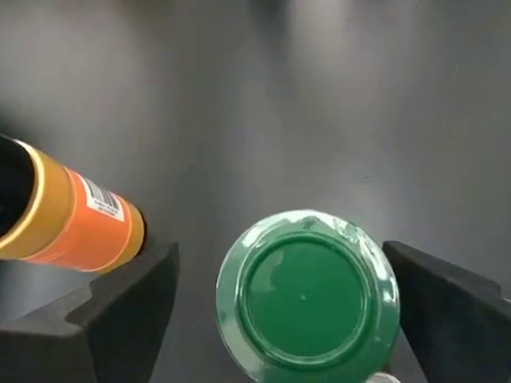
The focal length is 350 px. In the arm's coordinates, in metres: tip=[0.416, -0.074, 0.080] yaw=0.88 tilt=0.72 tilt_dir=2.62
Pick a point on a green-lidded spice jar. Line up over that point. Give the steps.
Green-lidded spice jar: pixel (307, 295)
Where the gripper would land: (281, 254)
Gap right in the image ≈ 0.007 m
Gap up in the image ≈ -0.015 m
Image right, in the arm's axes = (cos(yaw), sin(yaw)) = (cos(0.88), sin(0.88)) = (0.637, 0.771)
Image up, in the arm's axes = (-sin(yaw), cos(yaw)) = (-0.771, 0.637)
Move = gap right × image right + gap up × image up = 0.007 × (0.637, 0.771) + (-0.015) × (-0.771, 0.637) = (0.016, -0.004) m
New position = tip + move = (0.416, -0.074) + (0.016, -0.004) = (0.432, -0.078) m
Distance to move = √(0.016² + (-0.004)²) = 0.016 m
Lined up before moving (within 0.02 m)? 0.016 < 0.02, so yes
